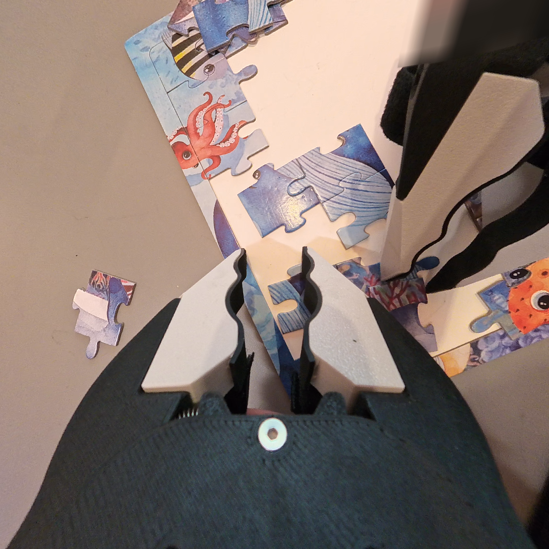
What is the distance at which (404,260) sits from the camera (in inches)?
4.52

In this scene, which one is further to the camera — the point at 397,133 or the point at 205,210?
the point at 205,210

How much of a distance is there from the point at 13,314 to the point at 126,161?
14.3 cm

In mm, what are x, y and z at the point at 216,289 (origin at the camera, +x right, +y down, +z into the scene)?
(-24, 6, 97)

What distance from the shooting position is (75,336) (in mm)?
169

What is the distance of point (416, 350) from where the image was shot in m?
0.07

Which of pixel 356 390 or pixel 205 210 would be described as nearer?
pixel 356 390

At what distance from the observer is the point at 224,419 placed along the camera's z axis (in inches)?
2.03

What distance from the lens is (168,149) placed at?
0.16 meters

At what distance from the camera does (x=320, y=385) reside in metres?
0.07

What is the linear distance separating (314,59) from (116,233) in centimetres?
18.1

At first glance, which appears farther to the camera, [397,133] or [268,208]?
[268,208]

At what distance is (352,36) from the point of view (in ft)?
0.49

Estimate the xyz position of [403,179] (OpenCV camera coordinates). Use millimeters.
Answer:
(48, -35, 86)

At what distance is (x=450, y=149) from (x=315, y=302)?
7.1cm

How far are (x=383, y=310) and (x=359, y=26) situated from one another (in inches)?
7.36

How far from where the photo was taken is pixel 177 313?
0.09 metres

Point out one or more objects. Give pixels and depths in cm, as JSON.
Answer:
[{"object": "cardboard sea-creature jigsaw tray", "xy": [166, 98], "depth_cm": 16.2}]
